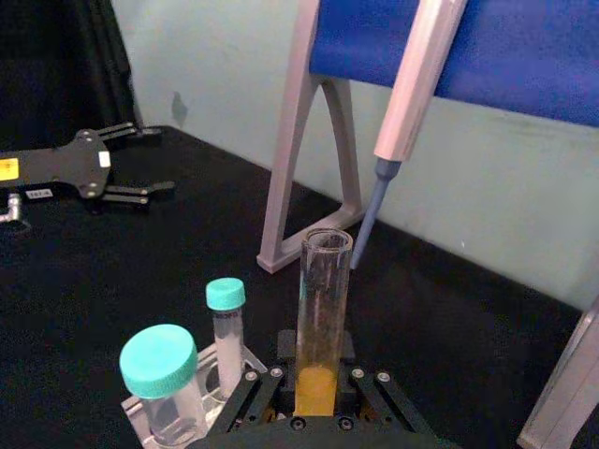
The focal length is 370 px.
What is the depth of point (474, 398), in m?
0.281
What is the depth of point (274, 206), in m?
0.380
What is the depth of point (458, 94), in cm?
24.0
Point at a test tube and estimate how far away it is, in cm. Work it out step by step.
Position in the image: (328, 312)
Endpoints: (298, 320), (343, 325)
Span in pixels = sqrt((343 - 298)^2 + (325 - 320)^2) = 45 px
Physical span ≈ 1.6 cm
Distance = focal length * physical span / span in pixels = 370 * 1.6 / 45 = 13.2 cm
